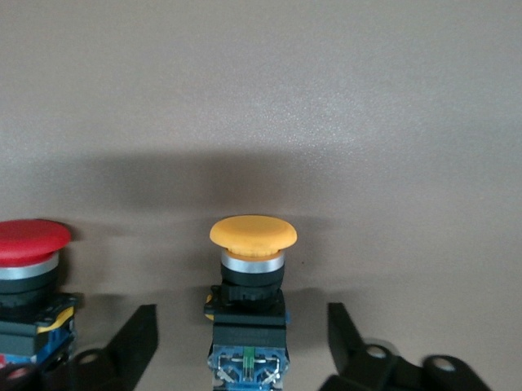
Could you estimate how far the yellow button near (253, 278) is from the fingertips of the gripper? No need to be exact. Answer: approximately 0.03m
